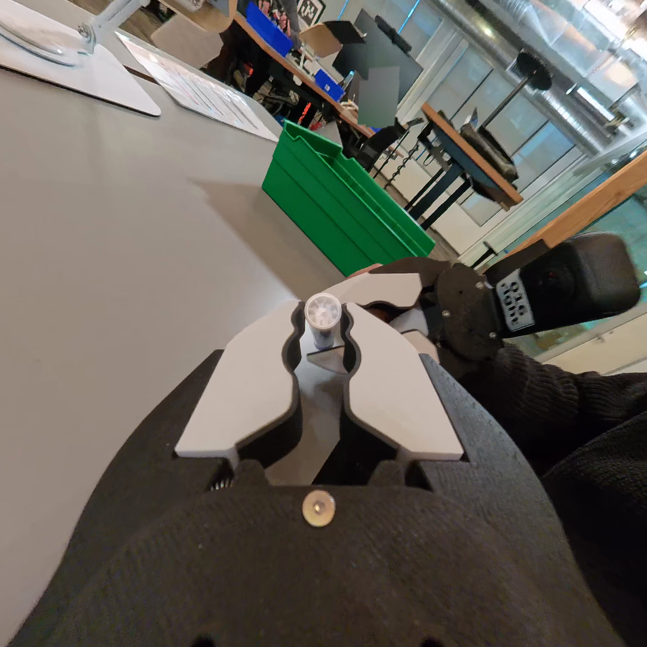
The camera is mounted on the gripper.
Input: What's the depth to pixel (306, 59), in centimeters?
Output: It's about 236.9 centimeters away.
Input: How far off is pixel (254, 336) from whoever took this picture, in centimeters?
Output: That's 10.1 centimeters.
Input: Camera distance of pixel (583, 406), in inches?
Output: The camera is 11.5 inches from pixel (583, 406).
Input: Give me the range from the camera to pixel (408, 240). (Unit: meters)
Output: Pixel (408, 240) sits about 0.553 meters away.
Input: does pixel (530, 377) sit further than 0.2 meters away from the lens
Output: Yes.
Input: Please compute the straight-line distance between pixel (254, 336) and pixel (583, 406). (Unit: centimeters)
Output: Approximately 36.9 centimeters.
